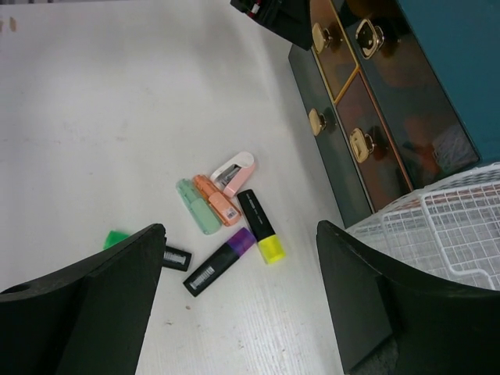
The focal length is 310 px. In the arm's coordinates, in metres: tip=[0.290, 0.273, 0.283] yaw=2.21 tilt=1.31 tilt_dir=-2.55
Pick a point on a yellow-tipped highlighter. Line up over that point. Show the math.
Yellow-tipped highlighter: at (261, 226)
Spot straight below the gripper: (208, 292)
Offset right in the image ~ 0.064 m
Offset up in the image ~ 0.082 m
Image right, in the arm's axes = (cos(yaw), sin(yaw)) = (cos(2.21), sin(2.21)) = (-0.597, 0.803)
Image up, in the arm's axes = (-sin(yaw), cos(yaw)) = (-0.803, -0.597)
Move = offset right * image right + offset up * image up = 0.064 * (-0.597, 0.803) + 0.082 * (-0.803, -0.597) = (-0.104, 0.002) m
Target = tip + move = (0.290, 0.273) + (-0.104, 0.002) = (0.186, 0.275) m
Length of the move = sqrt((-0.104)**2 + 0.002**2) = 0.104 m
Lined up to begin with (within 0.02 m)? 0.104 >= 0.02, so no
